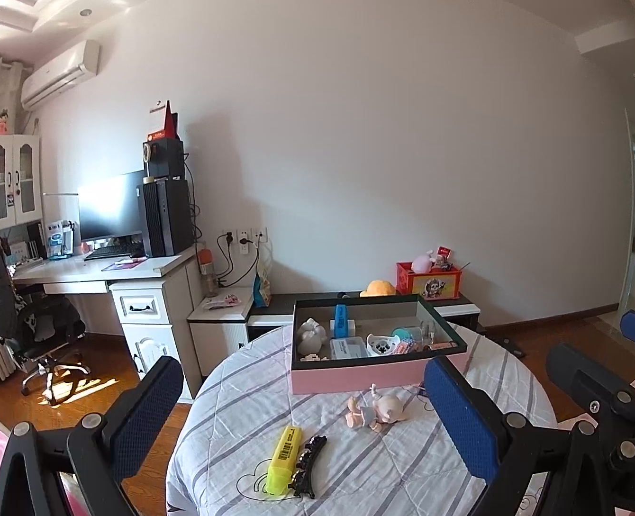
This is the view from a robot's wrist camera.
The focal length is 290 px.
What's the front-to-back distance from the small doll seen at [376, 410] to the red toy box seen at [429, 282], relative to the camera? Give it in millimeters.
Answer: roughly 1128 millimeters
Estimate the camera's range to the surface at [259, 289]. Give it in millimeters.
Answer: roughly 1467 millimeters
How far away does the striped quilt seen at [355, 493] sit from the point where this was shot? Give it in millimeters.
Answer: roughly 229 millimeters
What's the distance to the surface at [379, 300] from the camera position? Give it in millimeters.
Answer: roughly 628 millimeters
